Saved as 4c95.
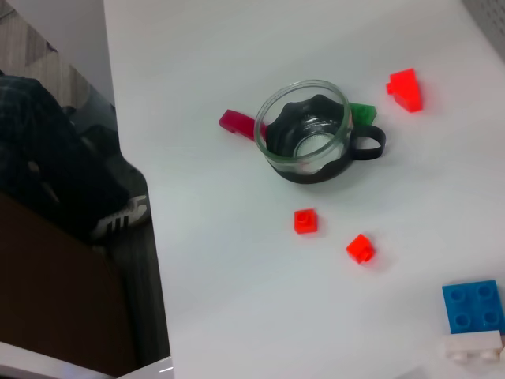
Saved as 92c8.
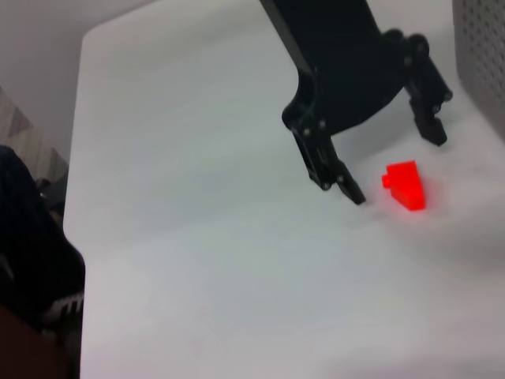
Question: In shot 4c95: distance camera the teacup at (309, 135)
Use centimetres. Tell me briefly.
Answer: The range from the camera to the teacup at (309, 135) is 40.5 cm.

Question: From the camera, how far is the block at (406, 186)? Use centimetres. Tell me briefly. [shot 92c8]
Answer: The block at (406, 186) appears at a camera distance of 31.0 cm.

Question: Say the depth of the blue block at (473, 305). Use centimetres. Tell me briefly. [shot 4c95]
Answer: The blue block at (473, 305) appears at a camera distance of 28.7 cm.

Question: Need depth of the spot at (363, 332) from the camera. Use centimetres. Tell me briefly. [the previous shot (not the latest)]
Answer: The estimated depth of the spot at (363, 332) from the camera is 31.4 cm.

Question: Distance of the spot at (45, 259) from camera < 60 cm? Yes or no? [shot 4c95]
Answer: no

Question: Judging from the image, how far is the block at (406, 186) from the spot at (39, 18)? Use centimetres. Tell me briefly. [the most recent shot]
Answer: The straight-line distance between the block at (406, 186) and the spot at (39, 18) is 60.7 cm.

